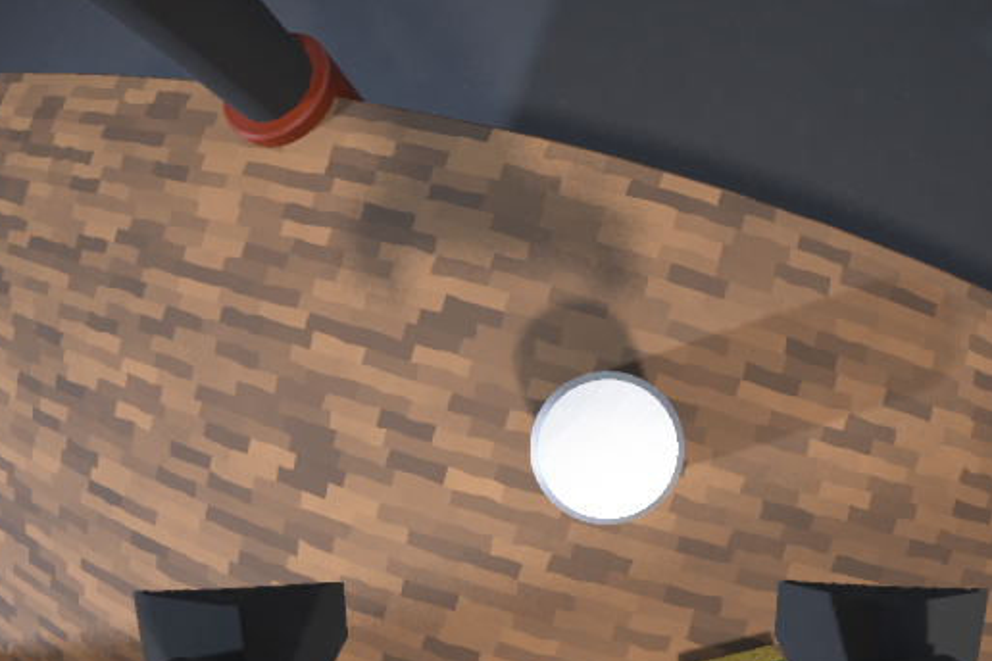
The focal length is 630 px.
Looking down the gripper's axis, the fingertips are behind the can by 15.0 cm.
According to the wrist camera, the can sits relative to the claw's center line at 2.6 cm up.
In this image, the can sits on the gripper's right.
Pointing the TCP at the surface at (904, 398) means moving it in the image up.
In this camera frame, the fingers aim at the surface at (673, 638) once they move down.
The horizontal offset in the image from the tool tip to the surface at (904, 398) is 24.0 cm to the right.
